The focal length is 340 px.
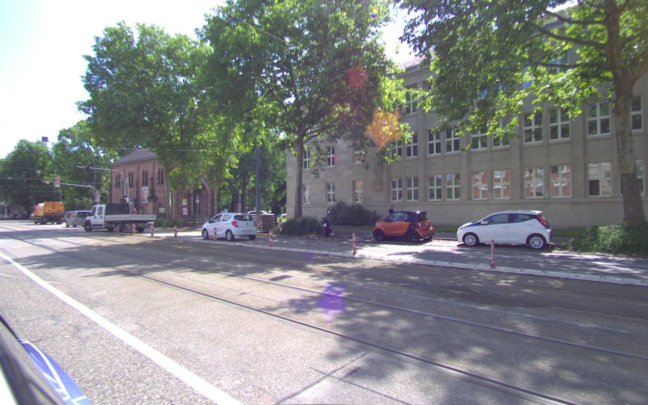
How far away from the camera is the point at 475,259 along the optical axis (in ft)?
33.1

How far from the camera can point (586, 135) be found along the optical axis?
20.0m

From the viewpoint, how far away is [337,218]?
27.9 meters

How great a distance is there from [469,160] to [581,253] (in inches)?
541

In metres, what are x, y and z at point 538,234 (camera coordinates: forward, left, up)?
(12.64, -8.23, -1.20)

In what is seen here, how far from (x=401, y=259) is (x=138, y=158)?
199ft

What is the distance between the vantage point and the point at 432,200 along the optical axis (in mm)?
26345

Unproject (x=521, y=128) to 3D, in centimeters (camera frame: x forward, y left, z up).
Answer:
(2220, -1336, 466)

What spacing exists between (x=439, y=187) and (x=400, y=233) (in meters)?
11.4

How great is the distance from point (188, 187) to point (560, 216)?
38.9m

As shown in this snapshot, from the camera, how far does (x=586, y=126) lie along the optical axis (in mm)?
20070

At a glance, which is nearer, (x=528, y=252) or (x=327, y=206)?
(x=528, y=252)

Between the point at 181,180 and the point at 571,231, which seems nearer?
the point at 571,231

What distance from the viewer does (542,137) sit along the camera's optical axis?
21.5m

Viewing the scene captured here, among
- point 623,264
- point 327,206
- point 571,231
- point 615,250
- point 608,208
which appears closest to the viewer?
point 623,264

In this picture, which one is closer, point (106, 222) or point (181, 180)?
point (106, 222)

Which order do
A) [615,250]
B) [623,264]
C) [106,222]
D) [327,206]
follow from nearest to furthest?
1. [623,264]
2. [615,250]
3. [106,222]
4. [327,206]

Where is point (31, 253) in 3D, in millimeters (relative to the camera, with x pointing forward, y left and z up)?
(13536, 11570, -2028)

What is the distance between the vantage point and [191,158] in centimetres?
3782

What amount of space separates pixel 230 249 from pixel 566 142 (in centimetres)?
2076

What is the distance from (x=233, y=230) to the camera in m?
17.1

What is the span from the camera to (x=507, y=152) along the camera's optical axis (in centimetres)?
2278

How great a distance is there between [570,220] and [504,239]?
10343mm
